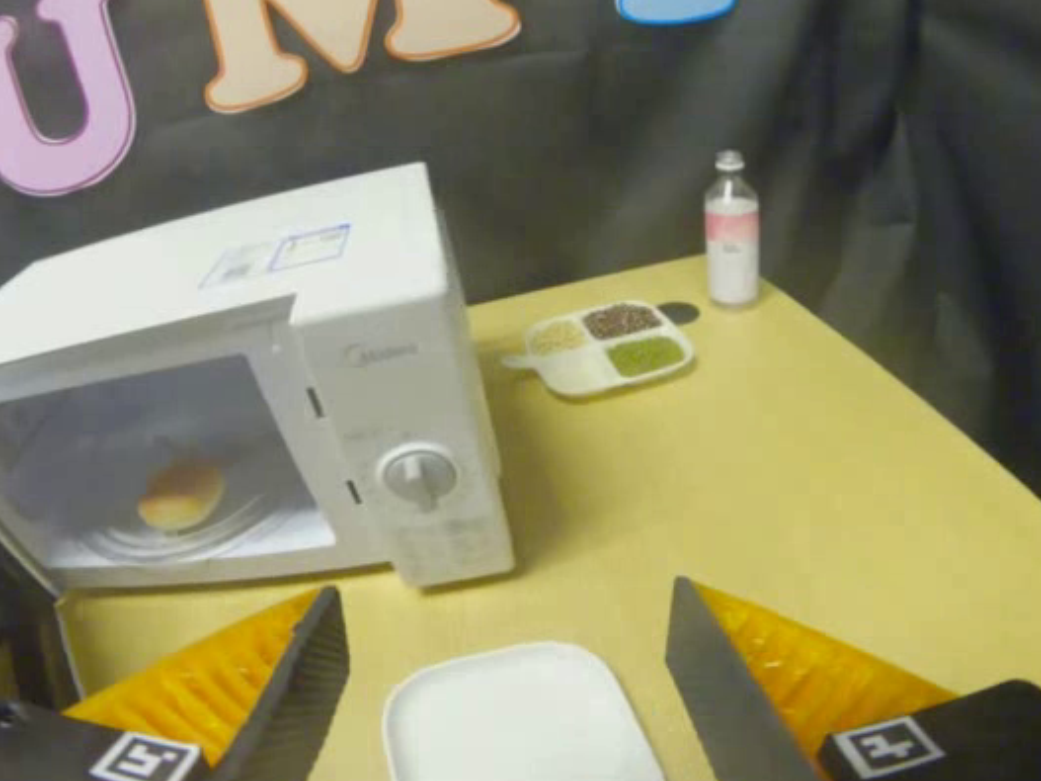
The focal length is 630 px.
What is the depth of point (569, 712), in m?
0.305
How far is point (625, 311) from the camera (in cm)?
69.3
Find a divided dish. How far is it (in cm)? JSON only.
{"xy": [607, 347], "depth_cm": 63.7}
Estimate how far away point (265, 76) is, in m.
0.615
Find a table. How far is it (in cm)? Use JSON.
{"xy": [848, 501], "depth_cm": 39.9}
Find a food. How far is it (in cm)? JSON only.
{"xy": [180, 493], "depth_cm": 45.6}
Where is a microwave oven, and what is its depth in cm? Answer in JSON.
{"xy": [218, 398], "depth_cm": 58.2}
